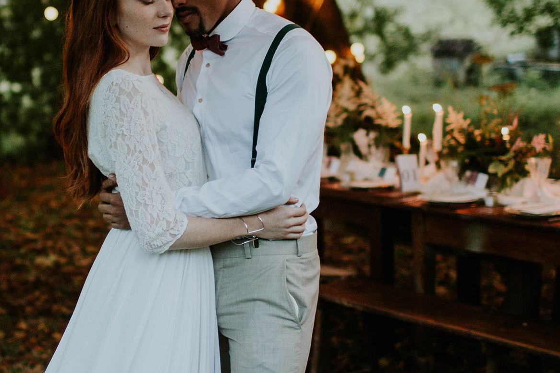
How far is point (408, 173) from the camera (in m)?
4.031
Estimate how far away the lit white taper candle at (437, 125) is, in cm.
420.7
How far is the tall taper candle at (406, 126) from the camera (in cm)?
426.6
